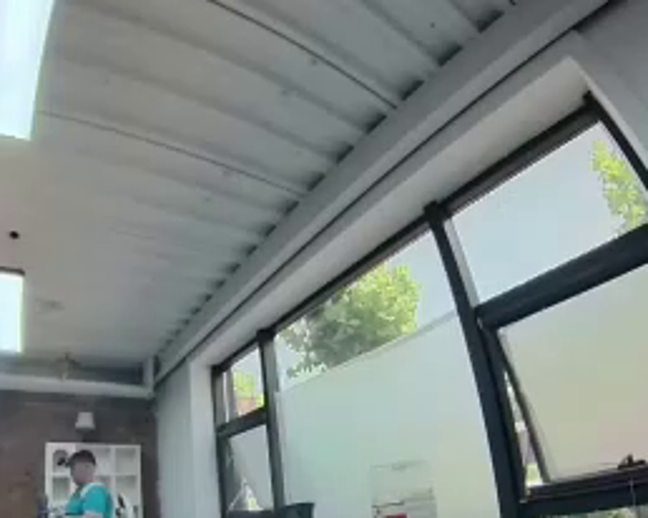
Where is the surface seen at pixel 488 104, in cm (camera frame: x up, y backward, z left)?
(78.9, -194.6, -81.9)

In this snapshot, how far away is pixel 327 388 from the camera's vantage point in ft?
9.05

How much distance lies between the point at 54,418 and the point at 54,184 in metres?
3.19

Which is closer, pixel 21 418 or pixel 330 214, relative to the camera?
pixel 330 214

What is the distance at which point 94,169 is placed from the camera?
2.07 m

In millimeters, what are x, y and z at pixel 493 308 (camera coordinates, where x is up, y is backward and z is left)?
(-213, -1930, -864)

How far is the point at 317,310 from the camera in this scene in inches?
121.44

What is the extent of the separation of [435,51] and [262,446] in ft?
10.60

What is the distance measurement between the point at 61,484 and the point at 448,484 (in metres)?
4.12

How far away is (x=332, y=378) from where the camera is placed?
2.75 meters

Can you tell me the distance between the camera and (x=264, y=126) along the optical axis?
7.167ft

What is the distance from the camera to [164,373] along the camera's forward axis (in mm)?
4172

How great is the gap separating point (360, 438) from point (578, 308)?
1537mm

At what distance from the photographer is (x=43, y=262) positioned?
2.54m

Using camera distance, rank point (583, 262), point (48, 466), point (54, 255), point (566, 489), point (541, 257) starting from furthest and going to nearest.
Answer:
point (48, 466)
point (54, 255)
point (541, 257)
point (583, 262)
point (566, 489)

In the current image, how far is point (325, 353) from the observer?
2880mm

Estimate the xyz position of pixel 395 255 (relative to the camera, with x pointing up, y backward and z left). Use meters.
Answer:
(0.032, -2.644, -0.477)

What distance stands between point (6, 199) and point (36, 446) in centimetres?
312.5

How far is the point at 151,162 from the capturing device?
2.16 meters

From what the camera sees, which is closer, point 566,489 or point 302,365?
point 566,489

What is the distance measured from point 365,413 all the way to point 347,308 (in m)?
0.79

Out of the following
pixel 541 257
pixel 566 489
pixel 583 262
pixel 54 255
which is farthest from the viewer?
pixel 54 255
